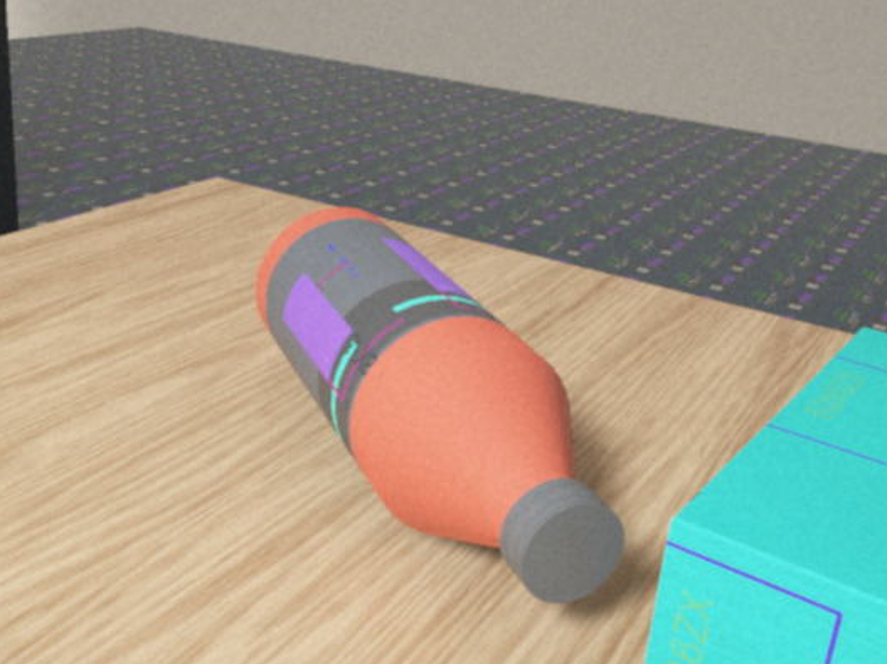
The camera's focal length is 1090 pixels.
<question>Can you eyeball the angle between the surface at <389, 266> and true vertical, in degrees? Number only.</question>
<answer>83</answer>
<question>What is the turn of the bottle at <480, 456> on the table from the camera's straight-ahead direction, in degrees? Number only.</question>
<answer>25</answer>
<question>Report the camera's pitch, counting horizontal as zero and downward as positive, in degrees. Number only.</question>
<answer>22</answer>
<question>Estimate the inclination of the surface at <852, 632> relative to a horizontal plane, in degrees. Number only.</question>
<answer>90</answer>
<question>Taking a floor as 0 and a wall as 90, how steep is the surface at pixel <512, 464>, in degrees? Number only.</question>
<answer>37</answer>
